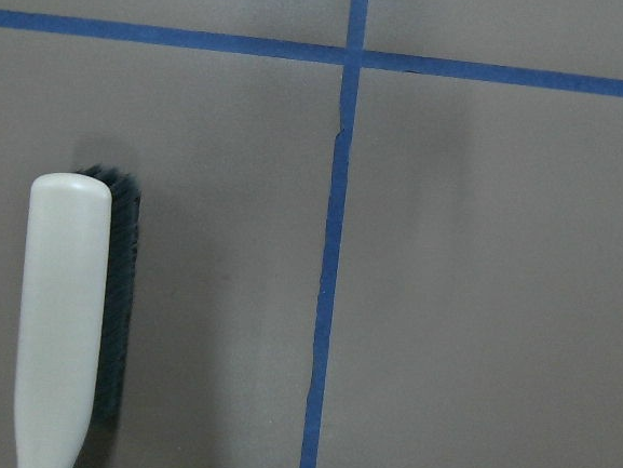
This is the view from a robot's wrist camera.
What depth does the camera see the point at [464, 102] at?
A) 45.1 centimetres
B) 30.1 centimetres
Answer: B
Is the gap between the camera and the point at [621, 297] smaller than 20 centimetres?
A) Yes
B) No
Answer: B
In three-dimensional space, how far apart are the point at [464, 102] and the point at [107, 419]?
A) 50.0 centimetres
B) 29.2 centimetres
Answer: B
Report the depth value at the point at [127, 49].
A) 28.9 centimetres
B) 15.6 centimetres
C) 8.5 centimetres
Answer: A
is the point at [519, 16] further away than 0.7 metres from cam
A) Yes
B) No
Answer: B
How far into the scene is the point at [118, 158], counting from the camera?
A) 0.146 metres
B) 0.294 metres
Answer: B
